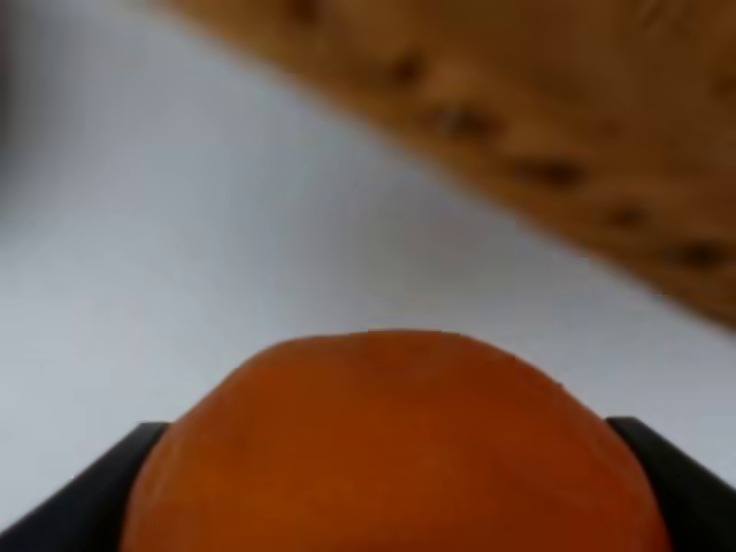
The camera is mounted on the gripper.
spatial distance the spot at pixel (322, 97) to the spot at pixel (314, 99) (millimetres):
2
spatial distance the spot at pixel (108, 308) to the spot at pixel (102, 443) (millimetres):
81
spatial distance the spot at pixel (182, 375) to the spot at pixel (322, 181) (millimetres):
66
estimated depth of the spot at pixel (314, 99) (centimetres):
17
